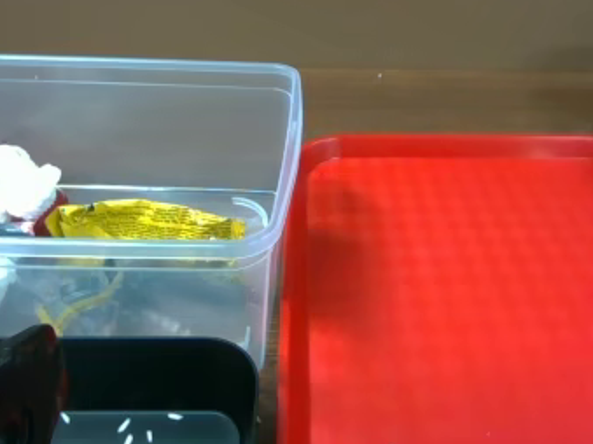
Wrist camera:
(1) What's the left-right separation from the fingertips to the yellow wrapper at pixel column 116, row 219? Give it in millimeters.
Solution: left: 127
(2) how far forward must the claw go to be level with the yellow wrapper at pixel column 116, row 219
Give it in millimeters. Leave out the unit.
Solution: 198
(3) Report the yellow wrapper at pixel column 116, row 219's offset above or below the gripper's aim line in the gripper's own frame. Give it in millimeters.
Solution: down: 101
